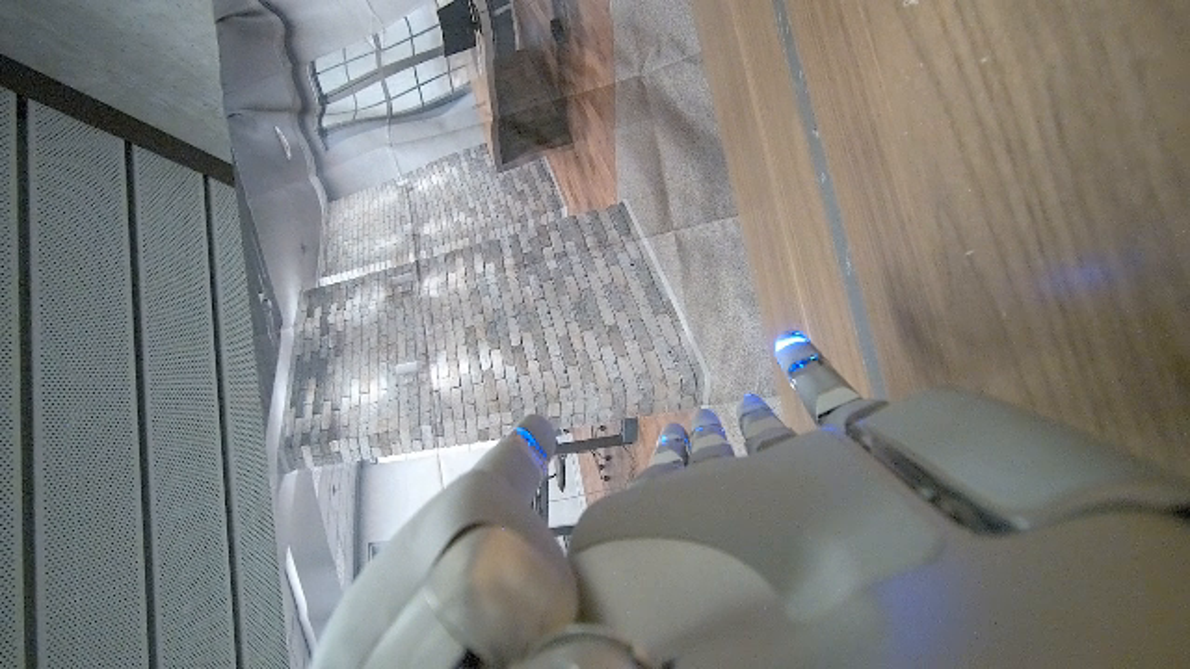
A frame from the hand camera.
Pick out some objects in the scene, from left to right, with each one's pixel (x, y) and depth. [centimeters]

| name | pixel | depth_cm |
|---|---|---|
| perforated metal panel | [188, 510] | 118.5 |
| perforated metal panel | [257, 575] | 132.4 |
| window | [402, 69] | 68.1 |

